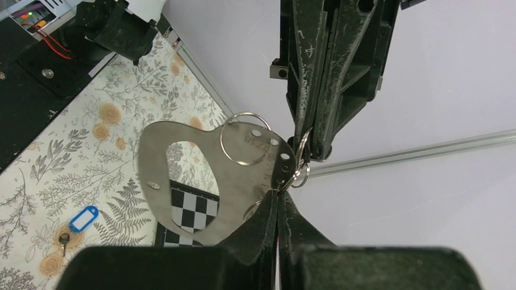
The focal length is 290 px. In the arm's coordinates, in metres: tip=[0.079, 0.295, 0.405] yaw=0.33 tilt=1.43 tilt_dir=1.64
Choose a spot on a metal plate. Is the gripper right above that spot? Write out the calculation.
Metal plate: at (244, 181)
Spot straight below the gripper: (238, 202)
Offset right in the image ≈ -0.008 m, ignoring height (the point only appears right of the landing spot because of the viewpoint)
Offset up in the image ≈ 0.009 m
Image right, in the arm's axes = (cos(yaw), sin(yaw)) = (cos(0.33), sin(0.33)) = (0.946, 0.324)
Image up, in the arm's axes = (-sin(yaw), cos(yaw)) = (-0.324, 0.946)
Move = offset right * image right + offset up * image up = -0.008 * (0.946, 0.324) + 0.009 * (-0.324, 0.946) = (-0.010, 0.006) m
Goal = tip + move = (0.079, 0.295) + (-0.010, 0.006) = (0.069, 0.301) m
Distance to move = sqrt((-0.010)^2 + 0.006^2) = 0.012 m
Lined up (within 0.02 m)? 0.012 < 0.02, so yes
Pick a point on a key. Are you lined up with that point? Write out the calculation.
Key: at (64, 237)
Spot straight below the gripper: (238, 202)
Offset right in the image ≈ 0.084 m, ignoring height (the point only appears left of the landing spot because of the viewpoint)
Offset up in the image ≈ 0.018 m, ignoring height (the point only appears below the landing spot because of the viewpoint)
Image right, in the arm's axes = (cos(yaw), sin(yaw)) = (cos(0.33), sin(0.33)) = (0.946, 0.324)
Image up, in the arm's axes = (-sin(yaw), cos(yaw)) = (-0.324, 0.946)
Move = offset right * image right + offset up * image up = 0.084 * (0.946, 0.324) + 0.018 * (-0.324, 0.946) = (0.074, 0.044) m
Goal = tip + move = (0.079, 0.295) + (0.074, 0.044) = (0.153, 0.339) m
Distance to move = sqrt(0.074^2 + 0.044^2) = 0.086 m
Lined up (within 0.02 m)? 0.086 >= 0.02, so no
